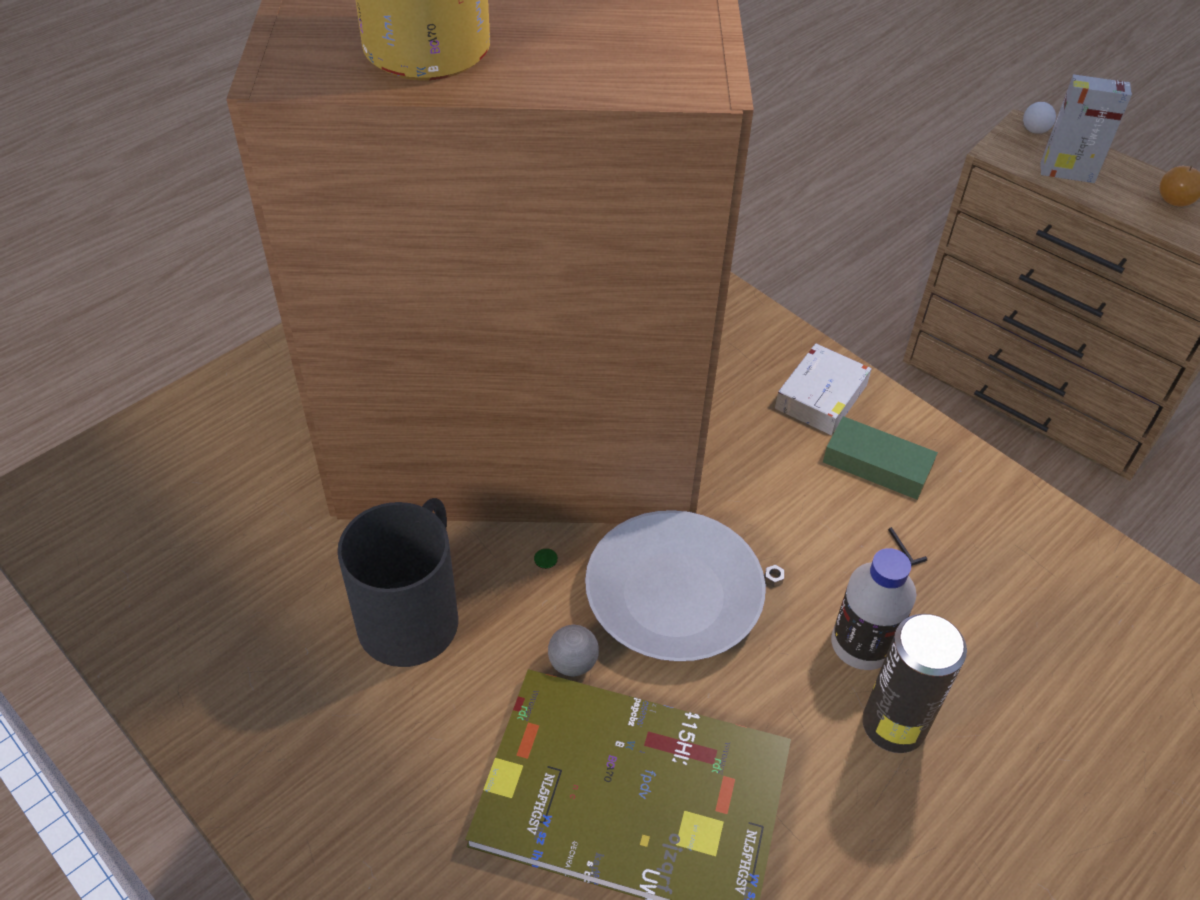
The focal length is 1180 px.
dist the bottle at (873, 609) to the plate at (675, 585) ... 0.187m
point-to-point distance the nut at (774, 571)–point (677, 351) ... 0.252m
point (584, 401)/the box at (822, 388) farther from lens ... The box at (822, 388)
est. distance point (22, 359) to the box at (822, 388) ... 1.966m
